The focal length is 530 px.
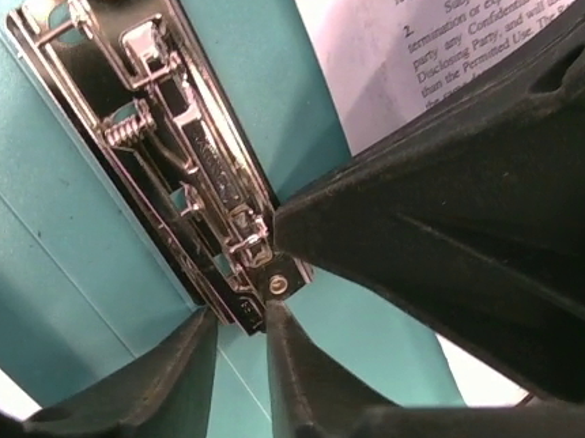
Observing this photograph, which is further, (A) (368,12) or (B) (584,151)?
(A) (368,12)

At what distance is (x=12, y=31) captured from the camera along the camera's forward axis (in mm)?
104

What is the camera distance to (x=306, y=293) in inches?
6.26

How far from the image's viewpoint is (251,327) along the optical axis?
15.2 cm

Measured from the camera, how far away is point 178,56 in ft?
0.385

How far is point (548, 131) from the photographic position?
9.0 cm

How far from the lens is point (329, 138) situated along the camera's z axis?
14.2 cm

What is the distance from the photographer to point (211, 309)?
5.67 inches

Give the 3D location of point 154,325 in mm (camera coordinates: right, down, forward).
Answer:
(-38, 29, 143)

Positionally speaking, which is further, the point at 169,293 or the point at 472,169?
the point at 169,293

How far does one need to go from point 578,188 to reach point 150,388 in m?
0.079

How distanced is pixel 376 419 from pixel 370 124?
115mm

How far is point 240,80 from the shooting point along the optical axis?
0.126 m

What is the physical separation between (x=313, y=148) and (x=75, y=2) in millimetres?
65

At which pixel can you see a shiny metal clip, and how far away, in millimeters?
[173, 150], 125 millimeters

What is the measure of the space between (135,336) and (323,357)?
6.4cm

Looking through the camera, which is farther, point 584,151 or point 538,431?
point 584,151

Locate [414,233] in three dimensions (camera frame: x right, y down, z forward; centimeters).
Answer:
(2.6, 0.3, 11.5)
